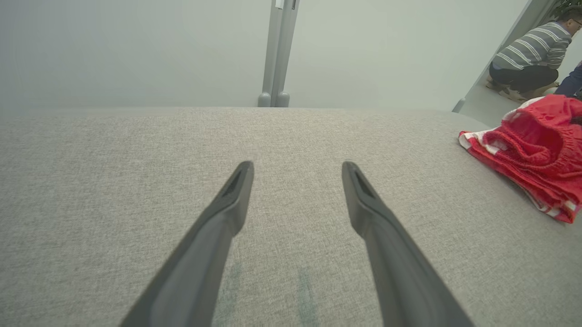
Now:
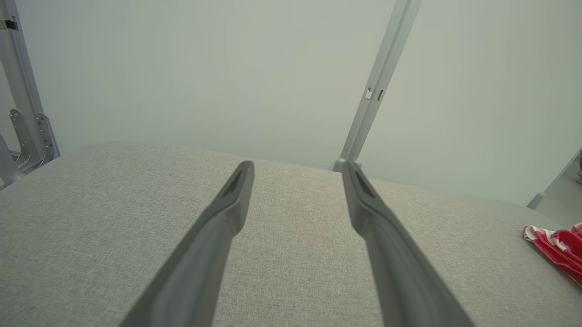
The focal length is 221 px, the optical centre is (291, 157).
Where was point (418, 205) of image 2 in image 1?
[346, 129]
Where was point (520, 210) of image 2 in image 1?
[450, 116]
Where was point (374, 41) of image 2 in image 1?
out of view
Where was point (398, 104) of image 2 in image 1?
[319, 11]
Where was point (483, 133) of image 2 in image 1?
[411, 41]
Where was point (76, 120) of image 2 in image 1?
out of view
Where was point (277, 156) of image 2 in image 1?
[180, 101]
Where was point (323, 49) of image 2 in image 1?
out of view
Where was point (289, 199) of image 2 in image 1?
[151, 157]
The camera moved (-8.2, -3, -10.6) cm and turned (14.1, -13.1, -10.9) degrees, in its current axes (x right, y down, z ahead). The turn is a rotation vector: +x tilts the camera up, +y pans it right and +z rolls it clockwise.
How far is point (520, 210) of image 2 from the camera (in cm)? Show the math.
Match in image 1: (450, 116)
Lens distortion: too large to triangulate
Depth by eye ≈ 49.2 cm
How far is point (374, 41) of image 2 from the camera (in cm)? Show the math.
Match in image 1: out of view, so can't triangulate
Depth by eye ≈ 57.4 cm
